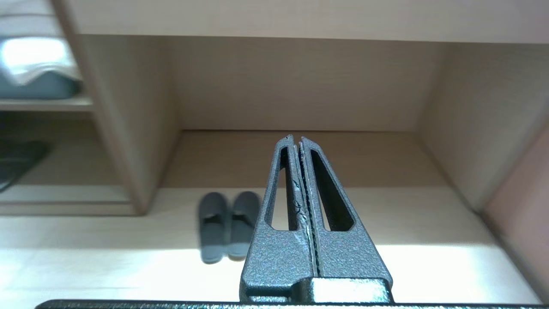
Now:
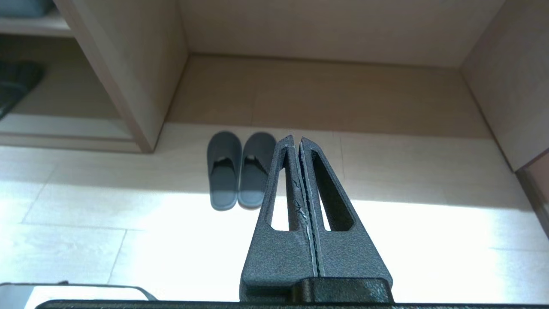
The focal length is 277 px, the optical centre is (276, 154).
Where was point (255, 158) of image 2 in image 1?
[243, 213]
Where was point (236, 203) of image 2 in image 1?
[225, 255]
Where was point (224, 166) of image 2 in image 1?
[213, 222]
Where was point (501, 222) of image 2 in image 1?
[472, 257]
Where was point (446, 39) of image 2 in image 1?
[397, 109]
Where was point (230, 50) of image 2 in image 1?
[218, 127]
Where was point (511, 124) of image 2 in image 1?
[463, 171]
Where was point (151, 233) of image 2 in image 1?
[141, 290]
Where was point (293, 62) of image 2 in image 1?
[273, 134]
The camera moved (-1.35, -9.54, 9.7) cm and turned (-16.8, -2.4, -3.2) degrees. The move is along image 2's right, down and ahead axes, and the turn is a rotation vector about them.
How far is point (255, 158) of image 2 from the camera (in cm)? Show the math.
Match in image 1: (243, 213)
Lens distortion: small
Without the rotation = (243, 213) rotated by (16.8, 2.4, 3.2) degrees = (254, 129)
Shift in y = 129 - 158 = -29 px
Pixels from centre = 129 - 154 = -25 px
Depth = (focal length * move down - pixels from centre * move ahead) / shift = (277 * (-9.54) - (-25) * 9.7) / (-29) = (-2642.58 - (-242.5)) / (-29) = -2400.08 / (-29) = 82.8 cm
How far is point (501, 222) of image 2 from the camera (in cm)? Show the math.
Match in image 1: (472, 257)
Lens distortion: small
Without the rotation = (472, 257) rotated by (16.8, 2.4, 3.2) degrees = (472, 184)
Shift in y = 184 - 222 = -38 px
Pixels from centre = 184 - 154 = 30 px
Depth = (focal length * move down - pixels from centre * move ahead) / shift = (277 * (-9.54) - 30 * 9.7) / (-38) = (-2642.58 - 291) / (-38) = -2933.58 / (-38) = 77.2 cm
